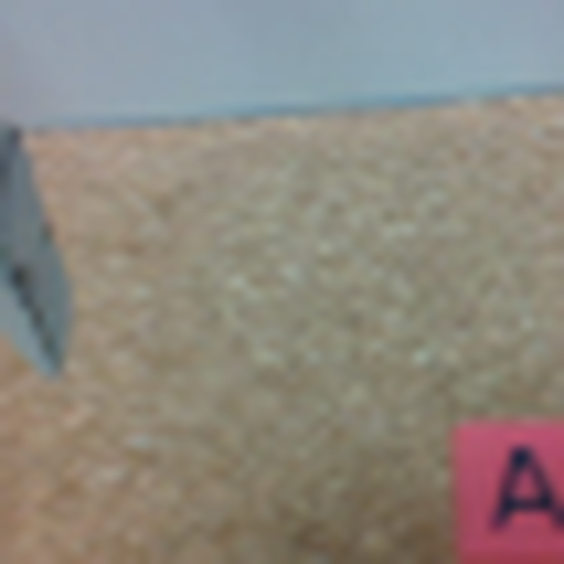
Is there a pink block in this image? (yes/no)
yes
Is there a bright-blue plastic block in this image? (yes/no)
no
